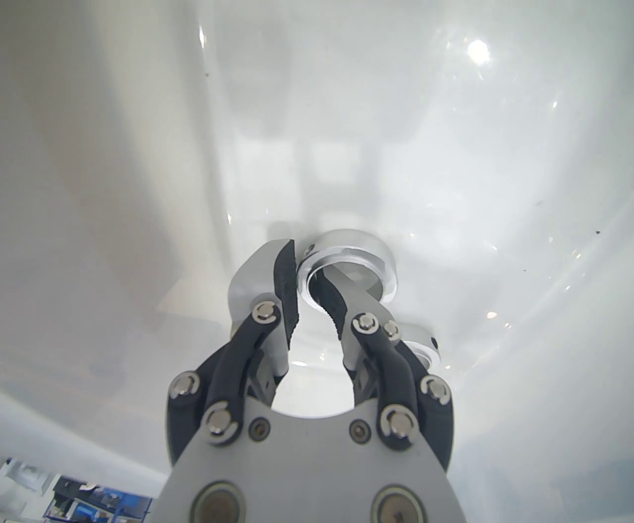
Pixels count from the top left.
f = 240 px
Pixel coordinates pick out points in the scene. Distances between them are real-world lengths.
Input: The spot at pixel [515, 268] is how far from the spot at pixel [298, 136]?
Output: 117 mm.
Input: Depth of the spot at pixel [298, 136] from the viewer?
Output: 88 mm.
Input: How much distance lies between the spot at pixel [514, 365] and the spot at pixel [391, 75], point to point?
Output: 196 mm.
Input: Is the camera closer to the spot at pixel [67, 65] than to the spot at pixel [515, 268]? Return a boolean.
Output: True
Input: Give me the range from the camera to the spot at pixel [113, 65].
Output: 80 mm.
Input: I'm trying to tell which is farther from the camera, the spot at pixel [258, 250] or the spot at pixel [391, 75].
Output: The spot at pixel [258, 250].
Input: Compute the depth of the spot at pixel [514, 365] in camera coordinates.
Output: 158 mm.
